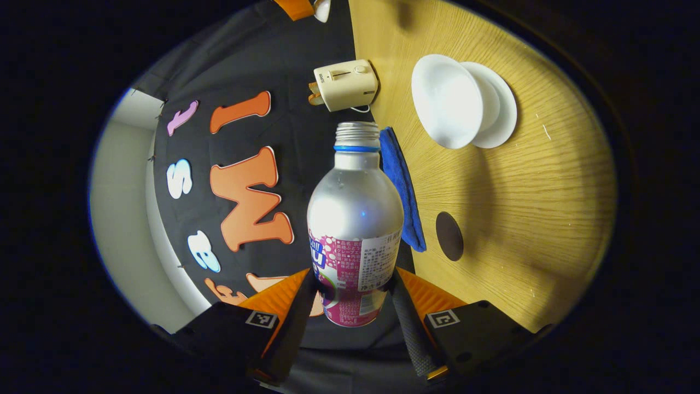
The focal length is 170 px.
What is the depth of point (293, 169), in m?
0.559
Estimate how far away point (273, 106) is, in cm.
53.9
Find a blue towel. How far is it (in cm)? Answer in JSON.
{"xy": [395, 168], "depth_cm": 40.7}
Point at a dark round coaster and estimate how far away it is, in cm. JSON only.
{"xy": [445, 226], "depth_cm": 26.0}
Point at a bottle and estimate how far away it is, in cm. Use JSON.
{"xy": [356, 209], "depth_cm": 8.7}
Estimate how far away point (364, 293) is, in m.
0.103
